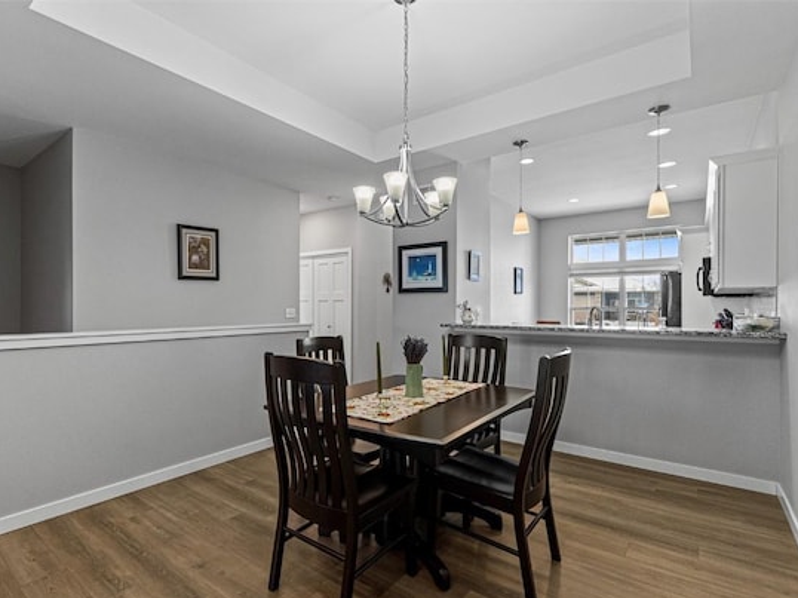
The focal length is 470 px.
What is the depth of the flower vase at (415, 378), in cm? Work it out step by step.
Opposite edges: (414, 363), (414, 398)
Actual size: about 18.1 cm
Size in pixels = 398 - 363 = 35 px
Distance from the camera = focal length * actual size / size in pixels = 470 * 18.1 / 35 = 243.1 cm
